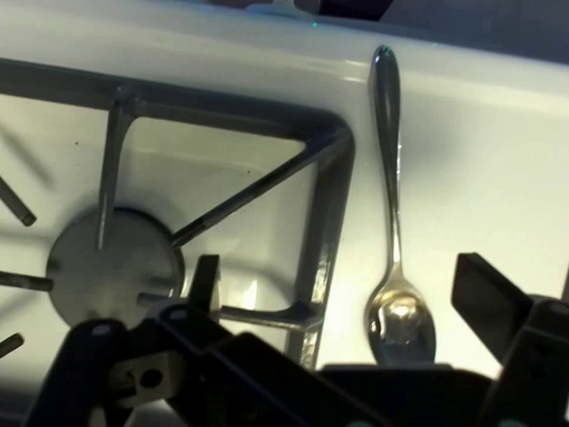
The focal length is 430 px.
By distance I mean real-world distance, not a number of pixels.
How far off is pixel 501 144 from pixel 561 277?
0.09 meters

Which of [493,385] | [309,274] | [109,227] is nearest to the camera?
[493,385]

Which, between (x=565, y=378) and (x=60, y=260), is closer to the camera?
(x=565, y=378)

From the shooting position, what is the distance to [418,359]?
264 millimetres

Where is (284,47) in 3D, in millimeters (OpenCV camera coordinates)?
(0, -94, 248)

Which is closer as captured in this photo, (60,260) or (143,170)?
(60,260)

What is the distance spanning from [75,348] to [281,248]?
19.2cm

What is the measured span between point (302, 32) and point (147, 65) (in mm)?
90

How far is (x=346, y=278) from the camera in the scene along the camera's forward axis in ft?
0.87

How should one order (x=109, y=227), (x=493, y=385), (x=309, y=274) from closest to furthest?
(x=493, y=385), (x=109, y=227), (x=309, y=274)

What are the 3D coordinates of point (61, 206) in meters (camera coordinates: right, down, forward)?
(-0.147, -0.005, 0.279)

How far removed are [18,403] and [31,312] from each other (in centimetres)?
6.1

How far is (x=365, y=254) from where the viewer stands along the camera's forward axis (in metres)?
0.27

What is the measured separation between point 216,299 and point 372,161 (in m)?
0.15

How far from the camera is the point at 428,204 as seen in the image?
0.867ft

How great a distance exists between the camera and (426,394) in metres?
0.09

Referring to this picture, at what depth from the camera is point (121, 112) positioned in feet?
0.75

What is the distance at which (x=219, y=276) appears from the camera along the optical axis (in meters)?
0.14

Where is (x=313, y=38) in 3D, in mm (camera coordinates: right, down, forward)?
(16, -99, 248)

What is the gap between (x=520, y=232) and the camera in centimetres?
26.8

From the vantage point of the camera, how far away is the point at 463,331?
0.893ft

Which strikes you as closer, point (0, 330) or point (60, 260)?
point (60, 260)

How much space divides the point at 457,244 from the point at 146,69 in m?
0.21
